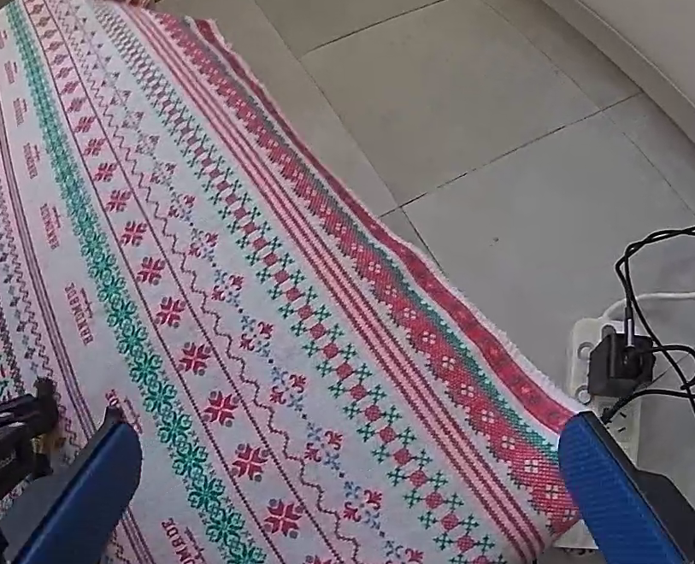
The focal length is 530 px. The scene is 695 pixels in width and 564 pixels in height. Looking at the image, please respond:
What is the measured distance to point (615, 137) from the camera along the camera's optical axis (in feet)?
1.869

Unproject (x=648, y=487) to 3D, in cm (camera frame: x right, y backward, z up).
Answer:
(5.4, -7.8, -3.7)

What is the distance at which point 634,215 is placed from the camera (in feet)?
1.716

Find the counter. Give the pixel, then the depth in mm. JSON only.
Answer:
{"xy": [531, 396], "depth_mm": 227}

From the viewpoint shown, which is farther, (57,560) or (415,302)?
(415,302)

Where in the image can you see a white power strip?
[627,431]

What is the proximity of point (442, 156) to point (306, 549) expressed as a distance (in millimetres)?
484

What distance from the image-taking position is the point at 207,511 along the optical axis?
0.691 feet

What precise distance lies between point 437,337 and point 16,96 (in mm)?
393

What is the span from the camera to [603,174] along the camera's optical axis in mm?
550

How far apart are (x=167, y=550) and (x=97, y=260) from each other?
0.162 meters

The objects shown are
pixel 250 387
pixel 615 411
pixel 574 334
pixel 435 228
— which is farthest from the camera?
pixel 435 228

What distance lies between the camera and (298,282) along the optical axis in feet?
0.815

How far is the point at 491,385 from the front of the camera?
22.7cm

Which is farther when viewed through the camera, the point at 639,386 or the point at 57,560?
the point at 639,386

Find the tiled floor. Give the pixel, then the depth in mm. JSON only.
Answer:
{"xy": [445, 54], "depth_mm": 661}

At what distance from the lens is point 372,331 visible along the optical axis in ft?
0.766

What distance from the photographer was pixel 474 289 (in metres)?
0.517

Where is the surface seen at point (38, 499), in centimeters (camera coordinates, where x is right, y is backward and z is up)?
(-5.4, -7.5, -3.8)

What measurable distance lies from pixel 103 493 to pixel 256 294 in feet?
0.539
